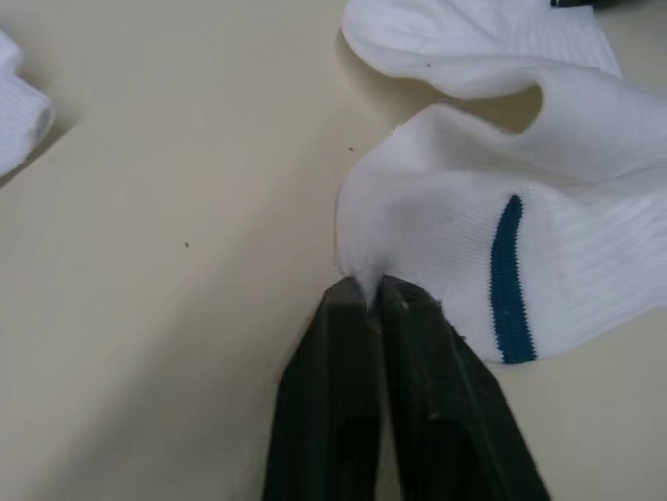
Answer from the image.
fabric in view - Yep
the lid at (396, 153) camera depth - Not in frame
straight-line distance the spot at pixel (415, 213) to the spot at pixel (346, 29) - 7.5cm
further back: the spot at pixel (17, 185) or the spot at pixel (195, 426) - The spot at pixel (17, 185)
